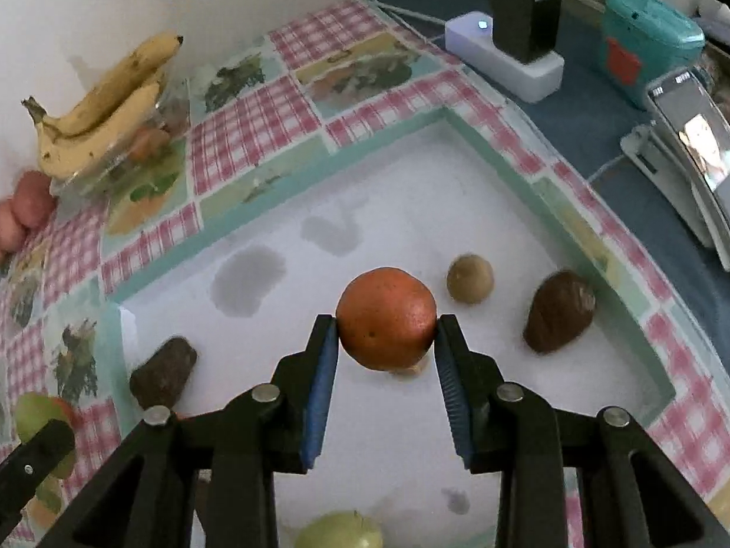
Going by the photo, to move the teal box at (647, 38) to where the orange fruit at (385, 312) is, would you go right or left? Left.
Robot gripper fingers open to 70 millimetres: is the orange fruit at (385, 312) too wide to fit between them? No.
right or left: where does the orange fruit at (385, 312) have to go to get to the dark brown fruit at (565, 302)? Right.
If a person carried the teal box at (647, 38) to the orange fruit at (385, 312), would they be moving it farther from the camera or closer to the camera? Closer.
hey, quick one: if someone slid the dark brown fruit at (565, 302) over to the orange fruit at (385, 312), would it be getting closer to the camera or farther from it? Closer.
